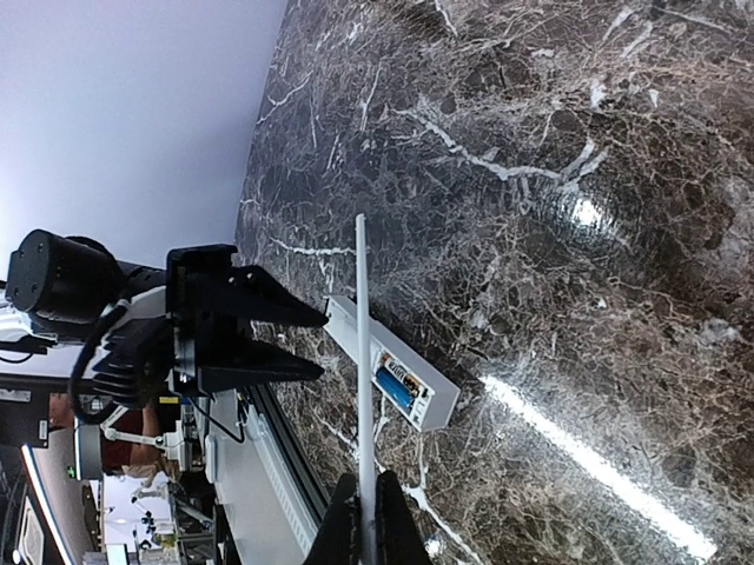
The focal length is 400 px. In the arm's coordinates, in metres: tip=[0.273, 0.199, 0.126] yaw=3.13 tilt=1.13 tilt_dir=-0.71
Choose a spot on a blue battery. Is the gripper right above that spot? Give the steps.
Blue battery: pixel (391, 385)
Spot straight below the gripper: (591, 422)
Offset right in the picture ≈ -0.125 m
Offset up in the picture ≈ 0.015 m
Picture right, in the arm's axes = (cos(yaw), sin(yaw)) = (cos(3.13), sin(3.13)) = (-1.000, 0.012)
Picture up, in the arm's axes = (-sin(yaw), cos(yaw)) = (-0.012, -1.000)
Move = offset right × picture right + offset up × picture up = -0.125 × (-1.000, 0.012) + 0.015 × (-0.012, -1.000) = (0.125, -0.017) m
New position = tip + move = (0.273, 0.199) + (0.125, -0.017) = (0.398, 0.182) m
Length of the move = √(0.125² + (-0.017)²) = 0.126 m
Lined up (within 0.02 m)? 0.126 ≥ 0.02, so no
